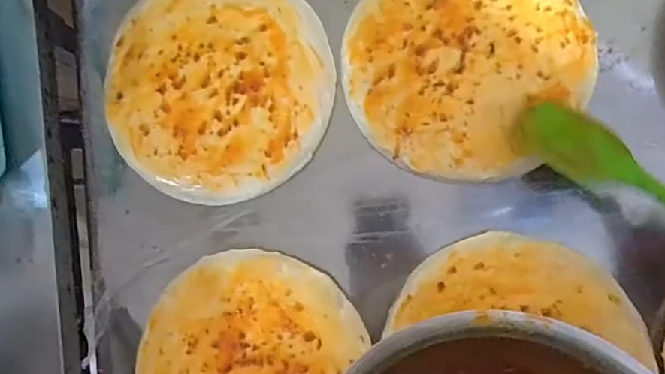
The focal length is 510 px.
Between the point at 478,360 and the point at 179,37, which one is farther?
the point at 179,37

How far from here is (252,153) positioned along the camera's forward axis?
428 millimetres

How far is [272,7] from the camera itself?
428 mm

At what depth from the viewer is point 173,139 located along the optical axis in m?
0.432

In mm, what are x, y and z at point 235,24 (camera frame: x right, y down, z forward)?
(-84, -141, 434)

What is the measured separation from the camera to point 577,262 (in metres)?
0.403

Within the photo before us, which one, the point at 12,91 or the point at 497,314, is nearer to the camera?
the point at 497,314

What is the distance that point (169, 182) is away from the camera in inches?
17.08

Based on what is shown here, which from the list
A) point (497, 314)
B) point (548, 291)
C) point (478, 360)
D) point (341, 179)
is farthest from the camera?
point (341, 179)

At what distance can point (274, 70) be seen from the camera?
1.407 ft

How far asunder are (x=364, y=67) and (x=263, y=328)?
237 mm

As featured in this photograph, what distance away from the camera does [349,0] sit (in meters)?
0.445

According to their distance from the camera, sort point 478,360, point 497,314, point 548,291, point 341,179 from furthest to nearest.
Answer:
point 341,179 > point 548,291 > point 478,360 > point 497,314

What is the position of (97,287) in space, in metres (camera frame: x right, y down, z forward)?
(-0.216, 0.092, 0.454)

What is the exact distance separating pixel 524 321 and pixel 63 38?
479mm

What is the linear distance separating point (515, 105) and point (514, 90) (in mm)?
12

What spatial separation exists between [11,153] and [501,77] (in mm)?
420

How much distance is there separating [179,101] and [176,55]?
4.0 centimetres

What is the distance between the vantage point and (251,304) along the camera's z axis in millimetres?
425

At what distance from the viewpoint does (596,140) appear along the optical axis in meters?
0.374

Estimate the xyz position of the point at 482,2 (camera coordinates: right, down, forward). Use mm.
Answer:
(121, -149, 414)

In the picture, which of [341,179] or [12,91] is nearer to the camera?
[12,91]

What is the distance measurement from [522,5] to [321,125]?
7.43 inches
